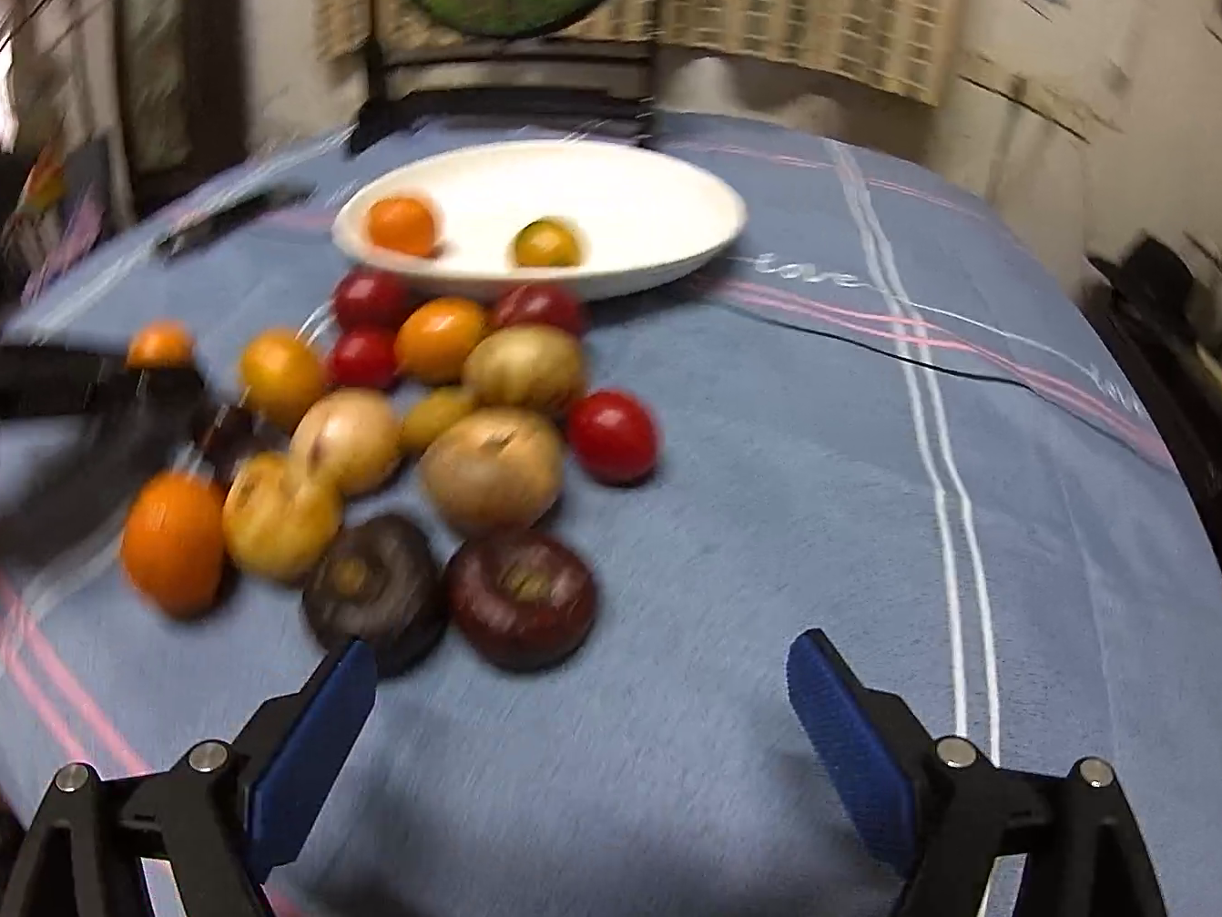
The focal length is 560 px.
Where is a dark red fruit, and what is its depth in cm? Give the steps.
Location: (610, 428)
Opposite edges: (590, 395), (637, 480)
Apparent size = sqrt((637 - 590)**2 + (480 - 395)**2) = 97 px
Actual size ~ 3.3 cm
Distance = focal length * actual size / apparent size = 560 * 3.3 / 97 = 19.1 cm
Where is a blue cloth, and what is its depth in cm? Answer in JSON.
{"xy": [610, 863], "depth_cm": 11.0}
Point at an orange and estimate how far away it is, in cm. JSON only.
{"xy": [170, 551], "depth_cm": 13.1}
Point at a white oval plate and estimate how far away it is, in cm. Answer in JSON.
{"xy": [650, 214], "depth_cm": 35.3}
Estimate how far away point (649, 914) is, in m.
0.10
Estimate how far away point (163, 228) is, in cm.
38.8
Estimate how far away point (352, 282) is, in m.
0.23
